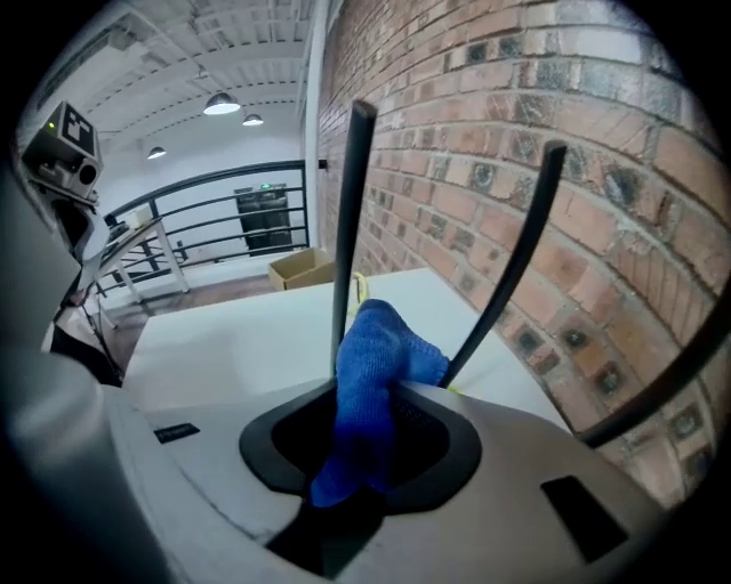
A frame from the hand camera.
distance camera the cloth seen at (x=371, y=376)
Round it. Close to 9 cm.
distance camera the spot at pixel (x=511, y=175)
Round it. Close to 18 cm.
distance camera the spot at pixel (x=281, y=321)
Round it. Close to 25 cm.
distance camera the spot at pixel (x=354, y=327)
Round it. Close to 11 cm.
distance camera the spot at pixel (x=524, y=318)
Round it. Close to 21 cm.
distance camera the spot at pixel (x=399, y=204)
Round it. Close to 48 cm.
